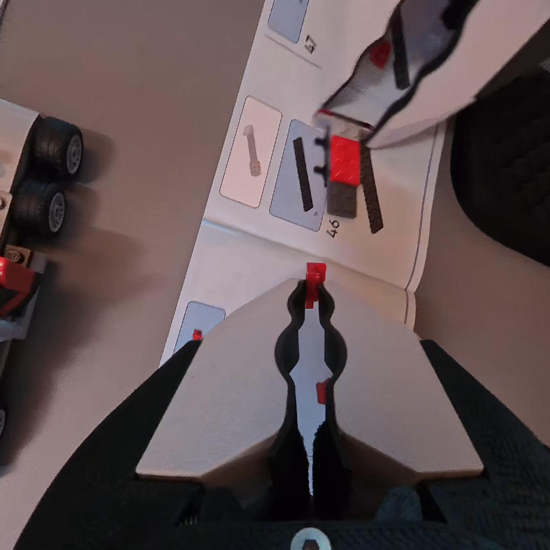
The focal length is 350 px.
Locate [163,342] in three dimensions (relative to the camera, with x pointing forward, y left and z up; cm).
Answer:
(15.9, 4.8, -3.1)

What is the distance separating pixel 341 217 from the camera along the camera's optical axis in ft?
0.63

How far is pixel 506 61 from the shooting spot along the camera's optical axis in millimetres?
151

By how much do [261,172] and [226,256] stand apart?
0.05 meters

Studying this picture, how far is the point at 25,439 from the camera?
0.456 feet

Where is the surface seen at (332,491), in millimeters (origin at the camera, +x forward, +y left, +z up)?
(166, -30, -112)

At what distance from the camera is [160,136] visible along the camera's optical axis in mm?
172

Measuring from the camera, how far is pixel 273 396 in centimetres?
7.6

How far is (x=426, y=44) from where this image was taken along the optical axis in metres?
0.23

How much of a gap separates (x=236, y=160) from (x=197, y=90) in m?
0.04

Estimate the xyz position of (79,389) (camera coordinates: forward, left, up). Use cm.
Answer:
(14.7, 7.7, -4.7)

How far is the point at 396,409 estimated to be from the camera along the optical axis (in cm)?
7.0

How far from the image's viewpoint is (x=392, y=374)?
3.12 inches

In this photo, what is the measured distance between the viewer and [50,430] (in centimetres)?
14.2
